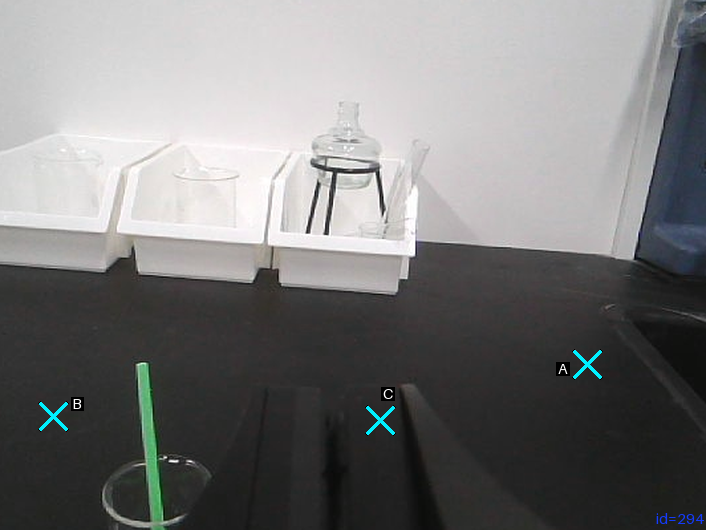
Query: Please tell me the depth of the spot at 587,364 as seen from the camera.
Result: about 59.4 centimetres
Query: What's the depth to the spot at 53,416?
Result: about 45.6 centimetres
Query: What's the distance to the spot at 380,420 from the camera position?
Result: about 10.4 centimetres
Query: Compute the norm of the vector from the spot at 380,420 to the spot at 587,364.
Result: about 53.4 centimetres
